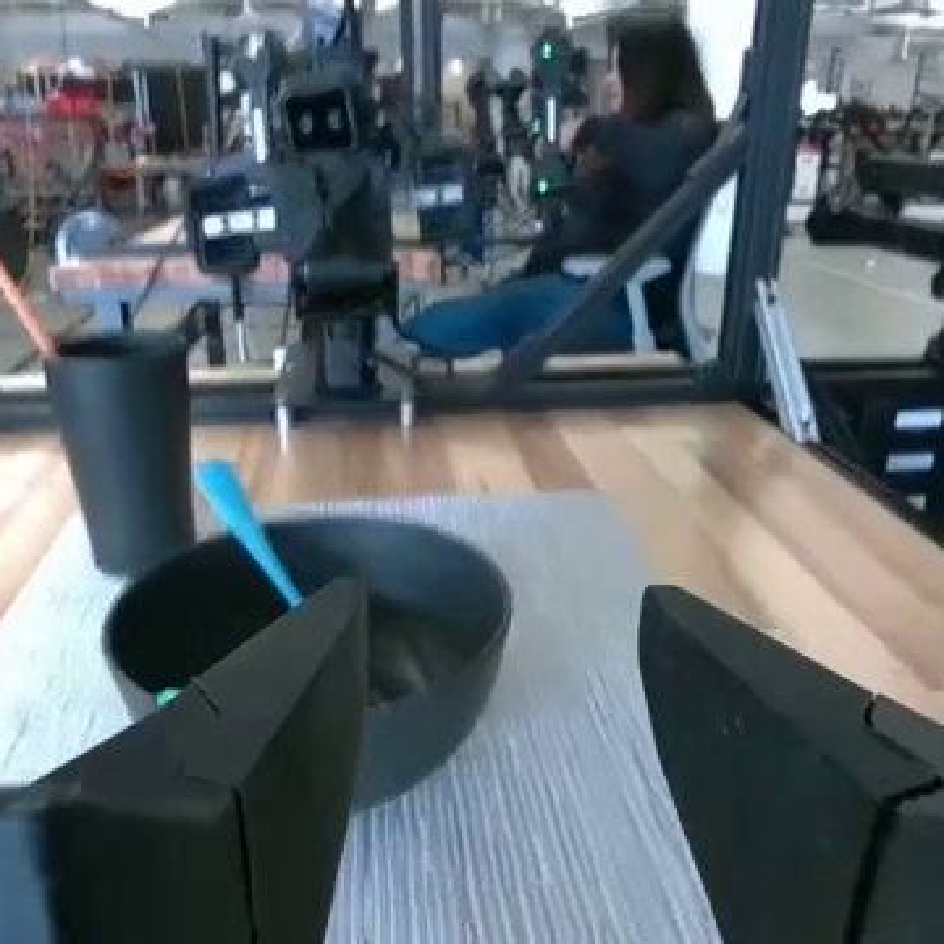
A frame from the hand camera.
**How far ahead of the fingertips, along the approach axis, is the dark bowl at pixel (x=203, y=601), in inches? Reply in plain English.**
In the gripper's forward direction, the gap from the tips to the dark bowl at pixel (x=203, y=601) measures 8.8 inches.

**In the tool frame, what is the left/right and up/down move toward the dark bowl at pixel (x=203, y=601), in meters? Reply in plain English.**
The alignment correction needed for the dark bowl at pixel (x=203, y=601) in the tool frame is 0.113 meters to the left and 0.116 meters down.

